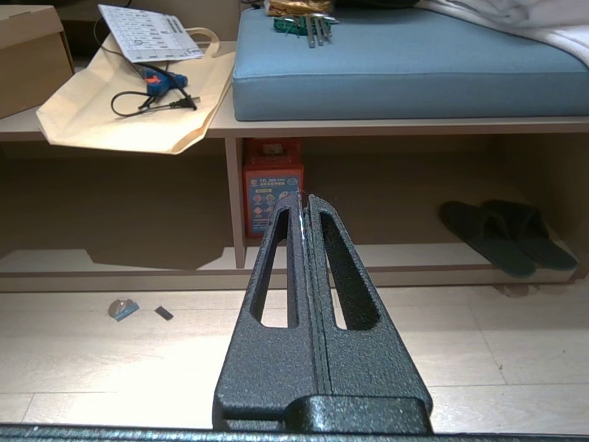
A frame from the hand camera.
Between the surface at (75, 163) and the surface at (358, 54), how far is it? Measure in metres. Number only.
0.940
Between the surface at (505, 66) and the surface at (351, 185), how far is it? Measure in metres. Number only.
0.530
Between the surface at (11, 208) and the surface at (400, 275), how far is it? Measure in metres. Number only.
1.049
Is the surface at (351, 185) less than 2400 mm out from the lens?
yes
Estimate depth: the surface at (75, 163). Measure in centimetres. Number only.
120.4
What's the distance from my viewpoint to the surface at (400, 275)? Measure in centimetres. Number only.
96.6
